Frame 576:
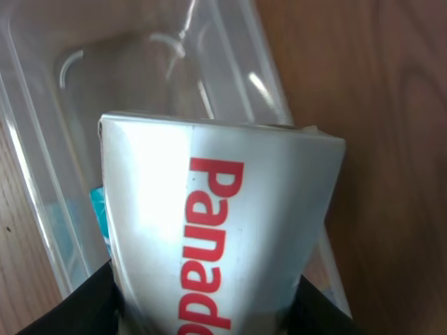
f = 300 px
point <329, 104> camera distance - 11in
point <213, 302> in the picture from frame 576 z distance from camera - 3in
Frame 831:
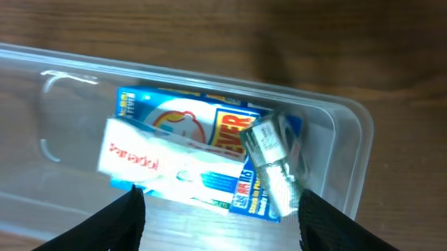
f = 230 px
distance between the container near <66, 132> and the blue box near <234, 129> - 8in
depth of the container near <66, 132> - 10in
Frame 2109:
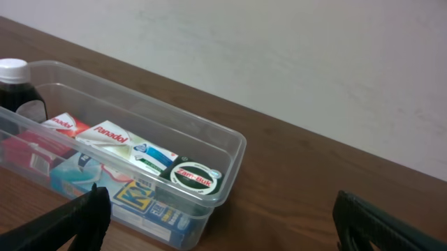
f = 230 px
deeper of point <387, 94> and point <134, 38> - point <134, 38>
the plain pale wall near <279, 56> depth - 21in
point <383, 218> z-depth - 3in
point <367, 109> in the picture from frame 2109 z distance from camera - 21in
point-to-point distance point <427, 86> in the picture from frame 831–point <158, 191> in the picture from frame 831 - 11in
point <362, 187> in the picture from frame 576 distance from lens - 12in
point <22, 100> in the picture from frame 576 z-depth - 8in
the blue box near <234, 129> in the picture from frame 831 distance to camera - 8in
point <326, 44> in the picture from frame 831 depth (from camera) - 9in
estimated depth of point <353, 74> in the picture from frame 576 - 12in
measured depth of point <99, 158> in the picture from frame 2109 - 9in
